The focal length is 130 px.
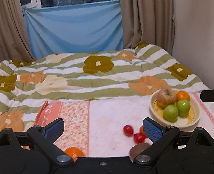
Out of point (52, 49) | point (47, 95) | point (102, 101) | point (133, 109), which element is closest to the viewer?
point (133, 109)

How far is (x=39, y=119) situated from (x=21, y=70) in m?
0.936

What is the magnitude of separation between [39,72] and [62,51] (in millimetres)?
592

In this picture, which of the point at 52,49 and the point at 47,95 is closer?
the point at 47,95

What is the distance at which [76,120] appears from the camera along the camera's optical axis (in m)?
0.443

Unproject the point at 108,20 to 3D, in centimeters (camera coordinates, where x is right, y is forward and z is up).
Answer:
(2.2, 145.6, 78.5)

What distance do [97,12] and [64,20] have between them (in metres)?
0.385

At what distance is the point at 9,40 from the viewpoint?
120.3cm

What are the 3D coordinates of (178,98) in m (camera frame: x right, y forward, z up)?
(0.264, 0.446, -0.041)

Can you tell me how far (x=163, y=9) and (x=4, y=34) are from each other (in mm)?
1854

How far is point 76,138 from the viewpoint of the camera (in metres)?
0.378

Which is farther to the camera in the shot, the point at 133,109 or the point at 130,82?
the point at 130,82

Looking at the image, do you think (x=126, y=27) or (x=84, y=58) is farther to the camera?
(x=126, y=27)

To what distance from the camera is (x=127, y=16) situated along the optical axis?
125.6 centimetres

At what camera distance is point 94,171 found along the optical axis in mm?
53

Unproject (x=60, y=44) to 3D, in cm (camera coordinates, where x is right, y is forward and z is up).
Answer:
(-55.9, 151.3, 52.0)

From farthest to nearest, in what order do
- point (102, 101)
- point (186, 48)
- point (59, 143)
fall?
point (186, 48), point (102, 101), point (59, 143)

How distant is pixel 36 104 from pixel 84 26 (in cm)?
107.3

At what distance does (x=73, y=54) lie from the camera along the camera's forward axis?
4.110 ft

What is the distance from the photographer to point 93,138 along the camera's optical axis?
379mm

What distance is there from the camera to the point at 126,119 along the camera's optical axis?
0.435 metres

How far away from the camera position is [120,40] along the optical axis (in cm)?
161.0

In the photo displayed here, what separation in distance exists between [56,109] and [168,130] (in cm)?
45.6
